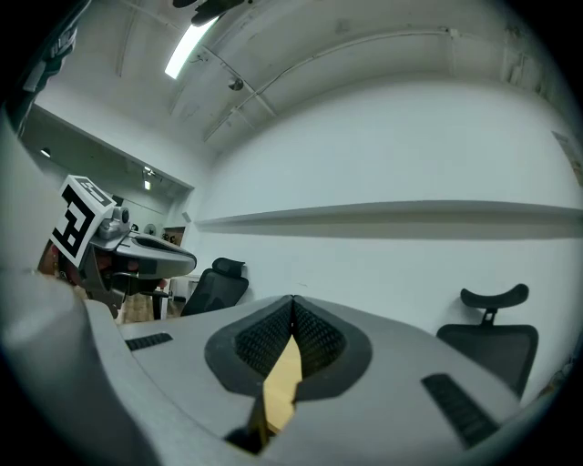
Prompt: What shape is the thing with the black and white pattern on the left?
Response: It is shaped like a cube.

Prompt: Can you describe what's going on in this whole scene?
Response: This is a wide fisheye view of an indoor room with white walls, pipes along the ceiling and a bright strip light. A grey gripper with dark textured pads fills the foreground, with a yellowish piece visible by the pads. Black office chairs stand behind it, and another grey device with a black and white patterned marker is on the left.

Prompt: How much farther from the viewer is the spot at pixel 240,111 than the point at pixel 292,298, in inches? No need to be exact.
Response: The gap is 55 inches.

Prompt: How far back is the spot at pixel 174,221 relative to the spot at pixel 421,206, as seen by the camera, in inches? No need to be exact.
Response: Roughly 118 inches.

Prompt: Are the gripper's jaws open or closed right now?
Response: The jaws look closed, with their tips meeting at the far end.

